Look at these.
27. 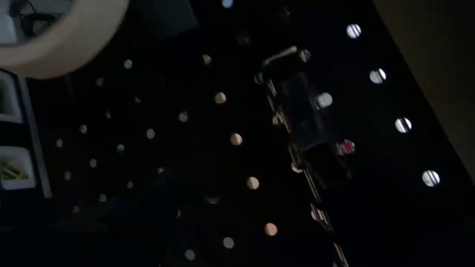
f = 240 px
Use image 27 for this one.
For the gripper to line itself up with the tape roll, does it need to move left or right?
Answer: left
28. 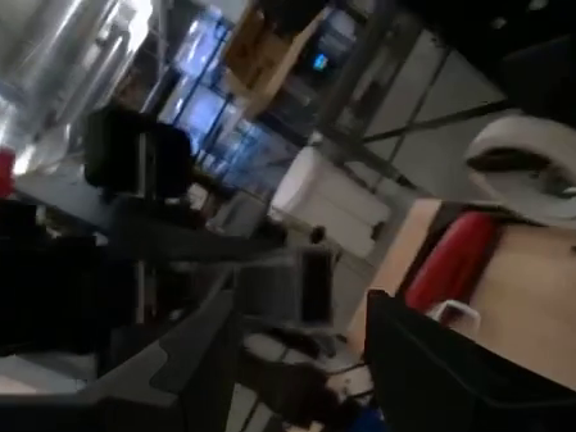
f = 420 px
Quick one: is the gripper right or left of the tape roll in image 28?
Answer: left
